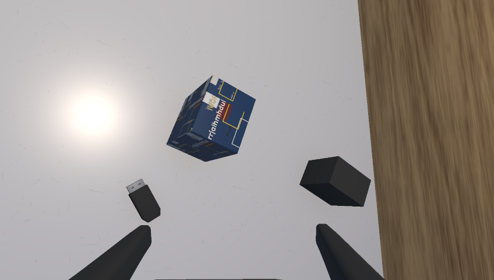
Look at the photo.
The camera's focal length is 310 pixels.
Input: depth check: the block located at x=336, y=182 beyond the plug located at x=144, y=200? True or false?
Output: True
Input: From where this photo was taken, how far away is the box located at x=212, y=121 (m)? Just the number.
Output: 0.301
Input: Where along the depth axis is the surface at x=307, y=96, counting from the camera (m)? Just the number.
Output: 0.483
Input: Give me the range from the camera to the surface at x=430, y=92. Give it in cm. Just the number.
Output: 58.8
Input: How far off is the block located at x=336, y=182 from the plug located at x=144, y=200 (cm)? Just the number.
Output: 23.4
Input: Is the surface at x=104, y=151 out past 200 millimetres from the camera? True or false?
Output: True
